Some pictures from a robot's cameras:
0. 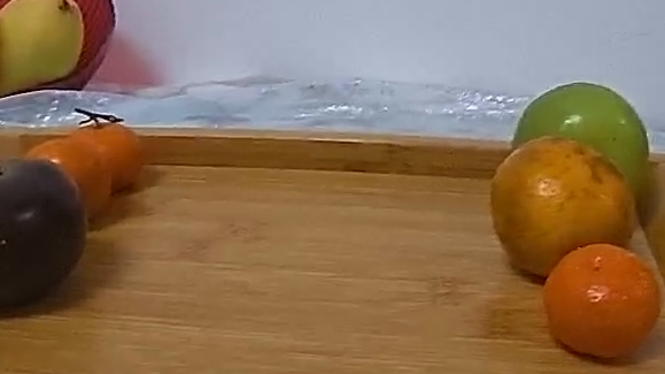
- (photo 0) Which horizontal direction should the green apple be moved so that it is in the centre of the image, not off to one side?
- Left
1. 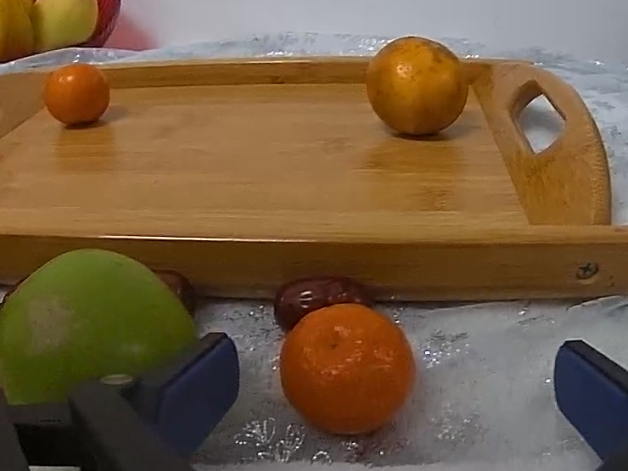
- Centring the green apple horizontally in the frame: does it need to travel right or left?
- Right
